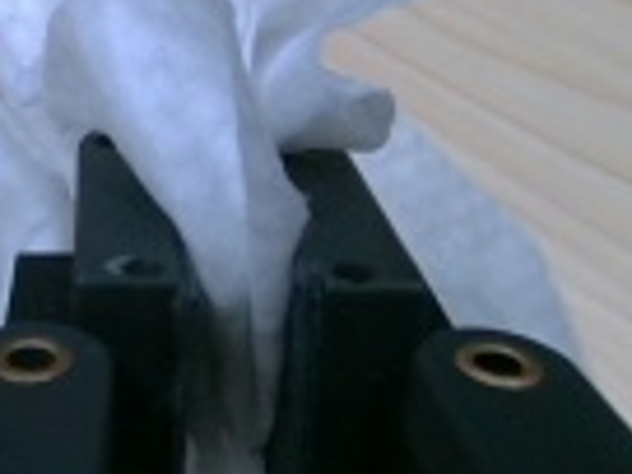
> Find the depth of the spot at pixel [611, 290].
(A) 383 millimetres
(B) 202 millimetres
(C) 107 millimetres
B
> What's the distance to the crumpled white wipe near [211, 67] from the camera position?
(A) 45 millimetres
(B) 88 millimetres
B
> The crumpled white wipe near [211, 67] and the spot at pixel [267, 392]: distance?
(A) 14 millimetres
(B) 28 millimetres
B
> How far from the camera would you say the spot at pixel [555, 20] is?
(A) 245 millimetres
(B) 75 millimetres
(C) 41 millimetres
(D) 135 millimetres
A
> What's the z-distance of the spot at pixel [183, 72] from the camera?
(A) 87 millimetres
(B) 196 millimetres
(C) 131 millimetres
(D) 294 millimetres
A
